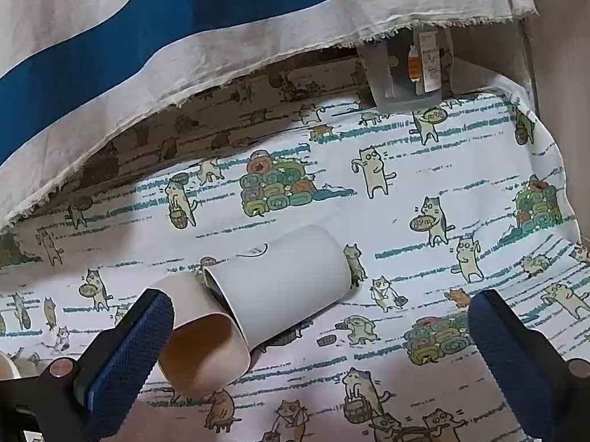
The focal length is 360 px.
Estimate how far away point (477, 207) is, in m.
0.356
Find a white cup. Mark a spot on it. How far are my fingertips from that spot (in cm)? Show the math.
Where the fingertips would meet: at (324, 286), depth ≈ 12.9 cm
White cup: at (271, 288), depth ≈ 26.9 cm
Forward = object depth - fingertip depth = 26.9 - 12.9 = 14.0 cm
Right of the fingertips ≈ -4.0 cm
Down from the fingertips ≈ 4.1 cm
Straight-line distance = √(forward² + right² + down²) = √(14.0² + (-4.0)² + 4.1²) = 15.1 cm
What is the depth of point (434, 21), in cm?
26.8
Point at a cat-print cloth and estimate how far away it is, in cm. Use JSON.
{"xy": [368, 429], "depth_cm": 18.5}
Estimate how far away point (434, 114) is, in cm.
35.0
